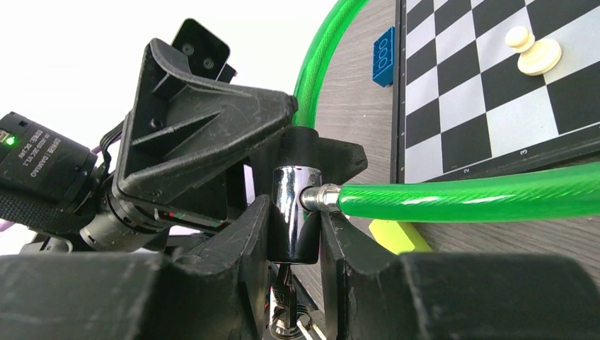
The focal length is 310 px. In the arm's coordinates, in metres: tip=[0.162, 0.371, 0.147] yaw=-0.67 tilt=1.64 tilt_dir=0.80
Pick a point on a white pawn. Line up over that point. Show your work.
White pawn: at (540, 52)
Spot straight below the gripper: (295, 205)
Error right in the picture ≈ 0.112 m
Error up in the picture ≈ 0.077 m
Picture right, in the arm's axes = (cos(yaw), sin(yaw)) = (cos(-0.67), sin(-0.67)) = (0.784, -0.621)
Picture up, in the arm's axes = (-sin(yaw), cos(yaw)) = (0.621, 0.784)
Move = error right × picture right + error up × picture up = 0.112 × (0.784, -0.621) + 0.077 × (0.621, 0.784) = (0.136, -0.009) m
New position = tip + move = (0.162, 0.371) + (0.136, -0.009) = (0.298, 0.362) m
Length of the move = √(0.136² + (-0.009)²) = 0.136 m
Lined up before the move (within 0.02 m)? 0.136 ≥ 0.02, so no
